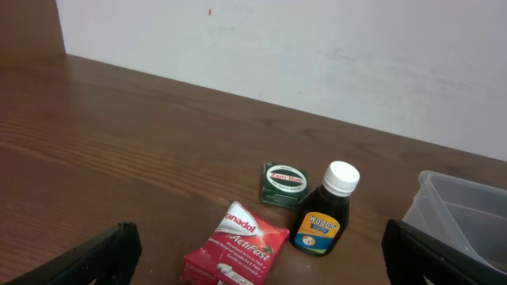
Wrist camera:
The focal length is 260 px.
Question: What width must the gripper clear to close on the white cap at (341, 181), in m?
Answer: 0.028 m

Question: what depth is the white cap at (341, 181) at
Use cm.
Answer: 23.0 cm

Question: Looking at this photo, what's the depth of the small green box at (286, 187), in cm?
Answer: 33.5 cm

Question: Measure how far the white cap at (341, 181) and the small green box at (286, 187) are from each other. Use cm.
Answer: 11.4 cm

